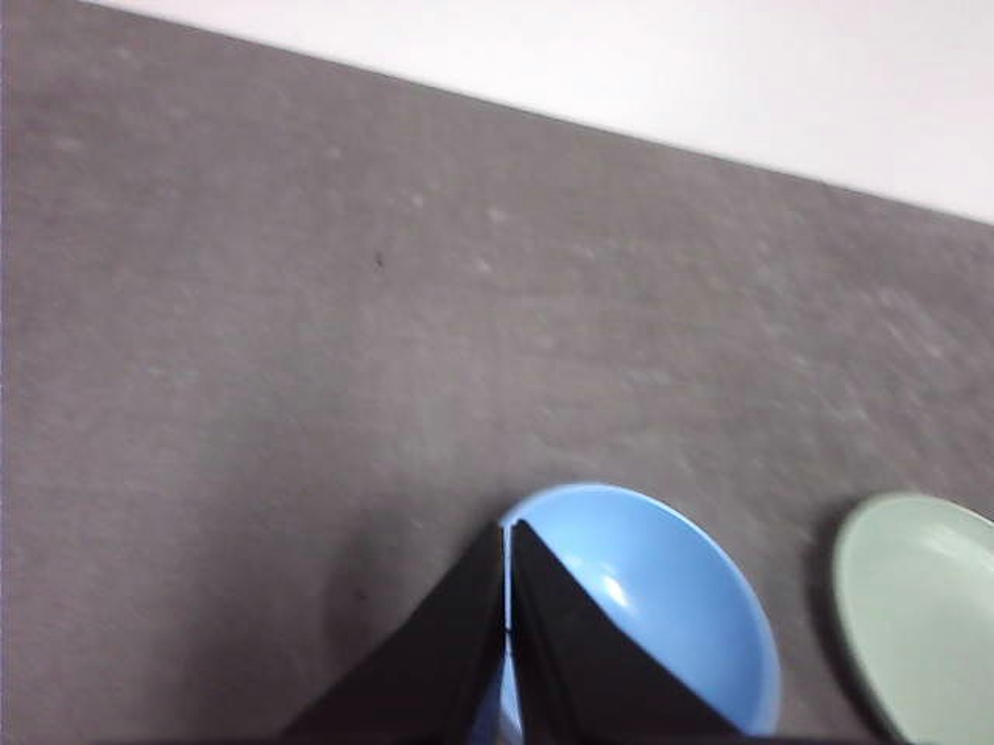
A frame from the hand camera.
Should the hand be moved left or right to match up with the blue bowl @ (668, 607)? Answer: Right, I think.
Depth estimate for the green plate @ (924, 613), please. (Unit: millimeters) Answer: The depth is 417mm.
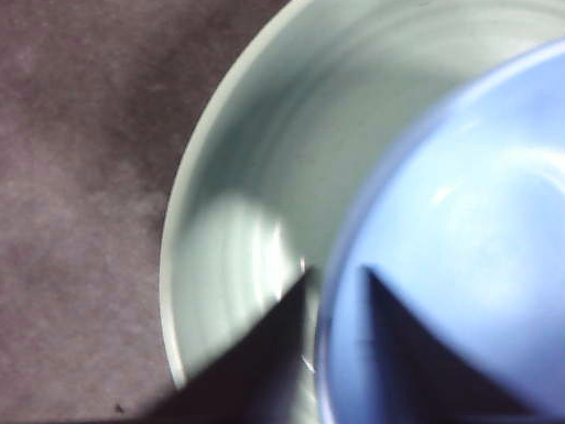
Should the hand be moved left or right to match up with the green plate @ (265, 182)? Answer: Left, I think.
Depth estimate for the green plate @ (265, 182), please. (Unit: millimeters) Answer: The depth is 162mm.
